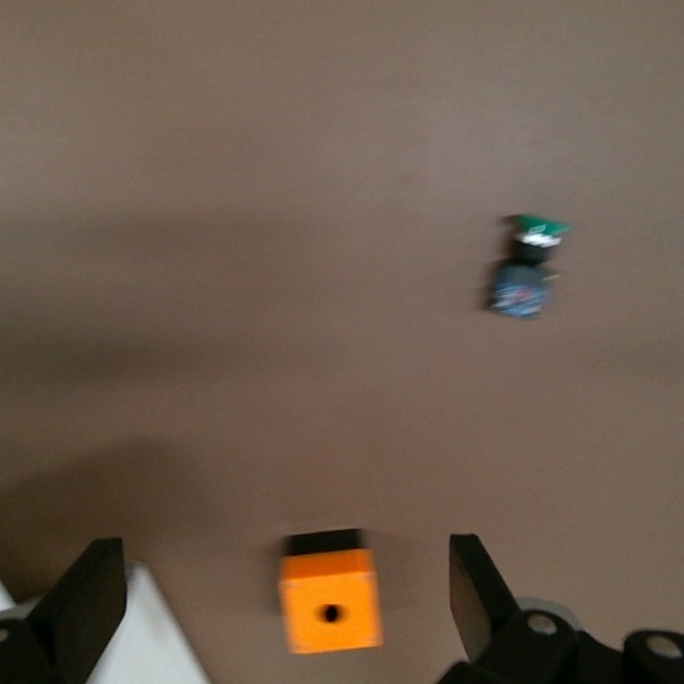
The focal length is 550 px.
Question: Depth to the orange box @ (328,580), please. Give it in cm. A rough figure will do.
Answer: 46 cm

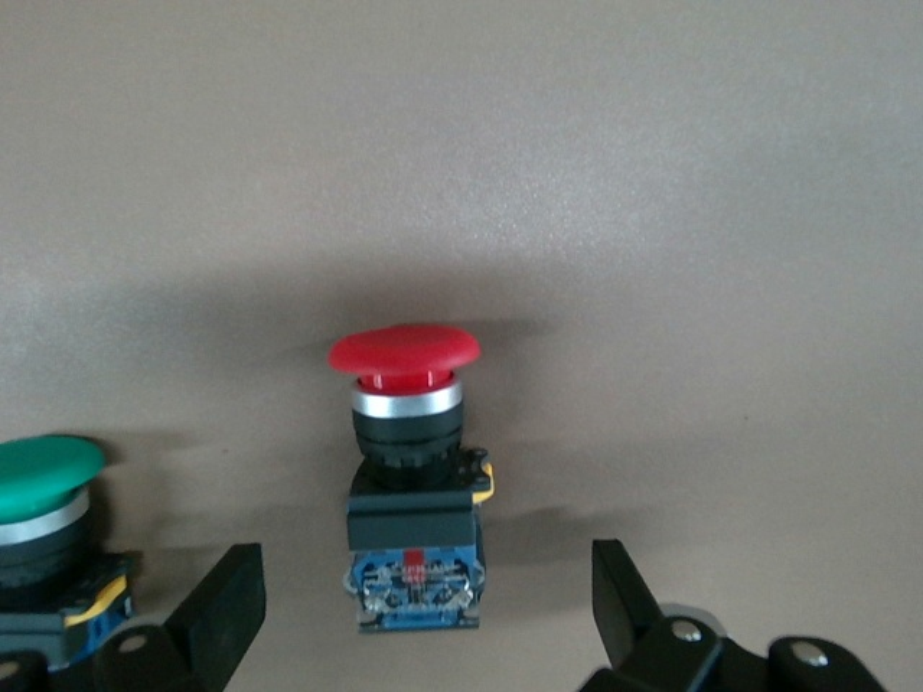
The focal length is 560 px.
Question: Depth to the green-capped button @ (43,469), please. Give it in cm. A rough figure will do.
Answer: 15 cm

